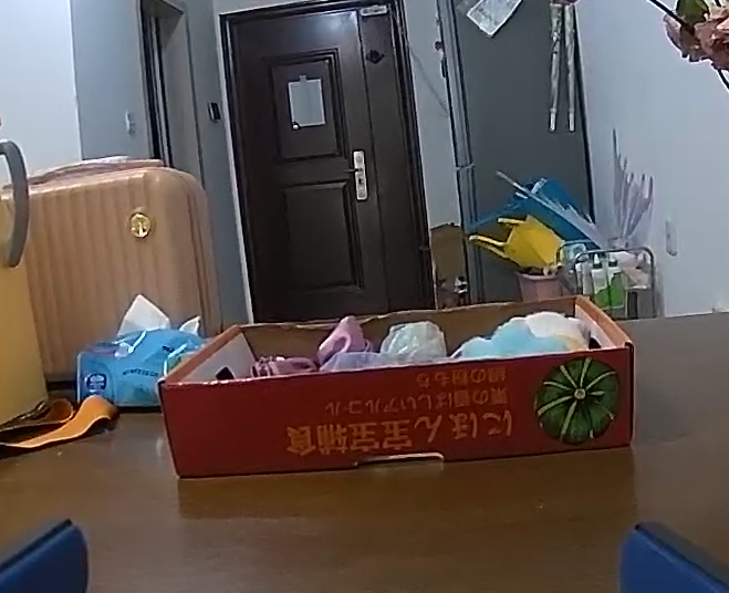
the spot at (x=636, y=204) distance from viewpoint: 2.575 m.
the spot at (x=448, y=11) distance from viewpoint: 3.329 m.
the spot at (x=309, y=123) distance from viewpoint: 5.173 m.
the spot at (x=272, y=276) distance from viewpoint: 5.324 m.
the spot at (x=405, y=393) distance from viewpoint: 0.552 m.
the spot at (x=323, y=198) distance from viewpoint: 5.235 m.
